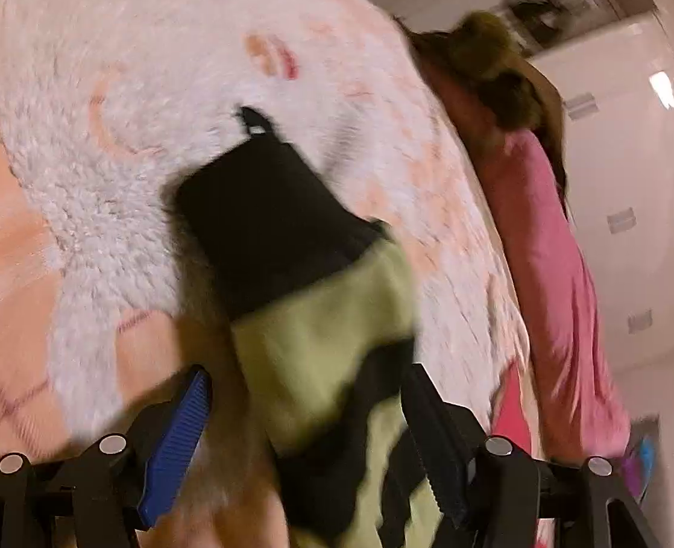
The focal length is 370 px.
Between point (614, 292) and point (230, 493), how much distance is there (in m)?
2.917

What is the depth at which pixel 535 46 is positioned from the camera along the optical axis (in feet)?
7.089

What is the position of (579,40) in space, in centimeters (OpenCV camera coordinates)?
(156.5, -146.5, 161.3)

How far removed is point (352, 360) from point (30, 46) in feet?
0.539

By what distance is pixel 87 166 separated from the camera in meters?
0.094

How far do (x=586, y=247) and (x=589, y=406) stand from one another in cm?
192.2

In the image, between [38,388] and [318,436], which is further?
[318,436]

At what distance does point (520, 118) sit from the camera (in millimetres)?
675

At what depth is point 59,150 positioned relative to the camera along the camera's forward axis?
8.6 cm

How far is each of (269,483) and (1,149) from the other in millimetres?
138

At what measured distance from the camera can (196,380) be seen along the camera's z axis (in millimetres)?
100

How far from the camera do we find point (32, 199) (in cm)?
7.7

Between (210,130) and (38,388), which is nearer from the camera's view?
(38,388)

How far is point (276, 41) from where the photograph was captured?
215 millimetres

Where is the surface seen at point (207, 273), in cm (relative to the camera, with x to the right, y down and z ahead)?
(-4.5, 0.0, 12.5)

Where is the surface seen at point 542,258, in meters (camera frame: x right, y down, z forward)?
(0.427, -0.033, 0.684)

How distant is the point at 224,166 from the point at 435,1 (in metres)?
3.226

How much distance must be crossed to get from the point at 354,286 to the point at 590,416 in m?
0.908

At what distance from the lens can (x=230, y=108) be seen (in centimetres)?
15.8

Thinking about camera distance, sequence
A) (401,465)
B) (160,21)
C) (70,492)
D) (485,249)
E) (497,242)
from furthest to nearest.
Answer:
1. (497,242)
2. (485,249)
3. (401,465)
4. (160,21)
5. (70,492)

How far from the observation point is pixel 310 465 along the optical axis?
11.0 centimetres

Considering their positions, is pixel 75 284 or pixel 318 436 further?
pixel 318 436

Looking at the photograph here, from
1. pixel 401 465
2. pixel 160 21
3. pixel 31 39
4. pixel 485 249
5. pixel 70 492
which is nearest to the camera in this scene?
pixel 70 492
